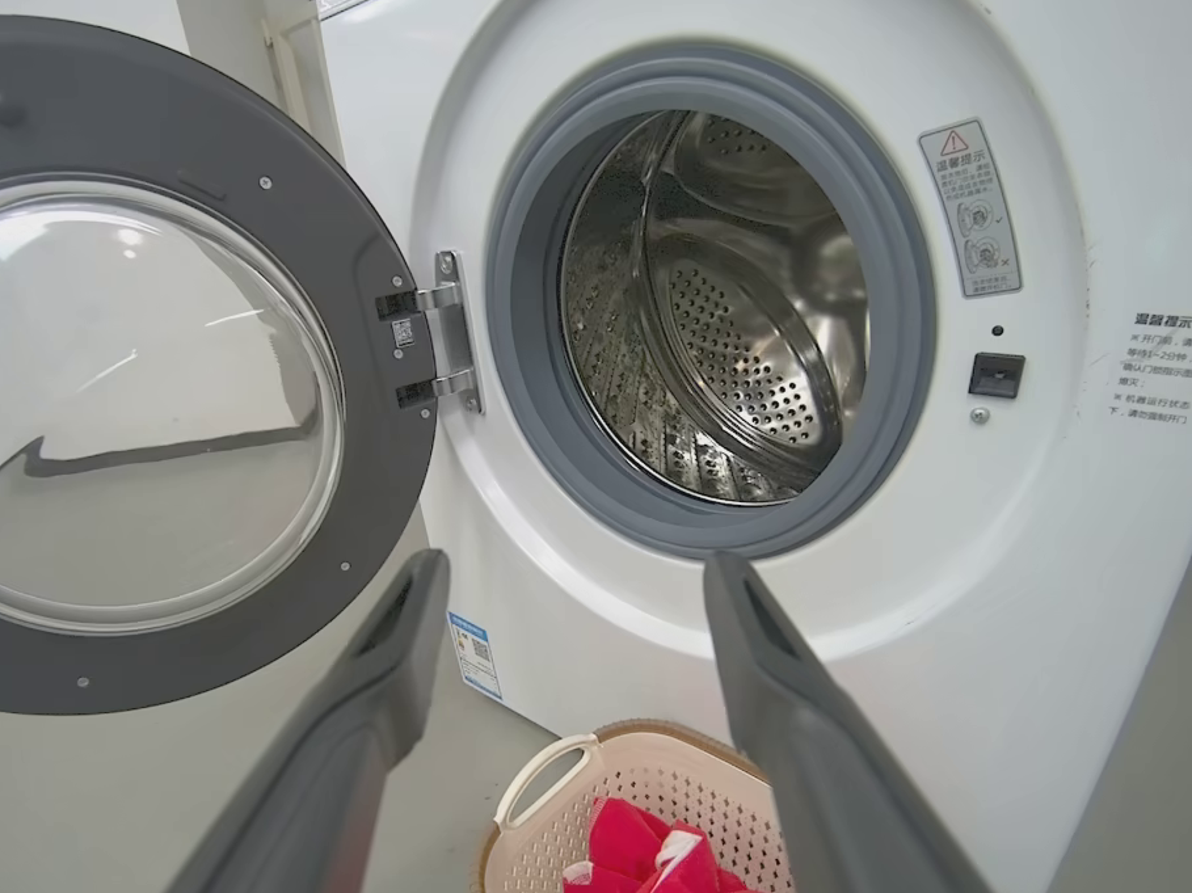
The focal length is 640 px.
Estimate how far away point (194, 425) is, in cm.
47.1
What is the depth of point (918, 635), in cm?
40.3
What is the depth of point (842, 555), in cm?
44.0
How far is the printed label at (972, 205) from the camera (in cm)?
31.3
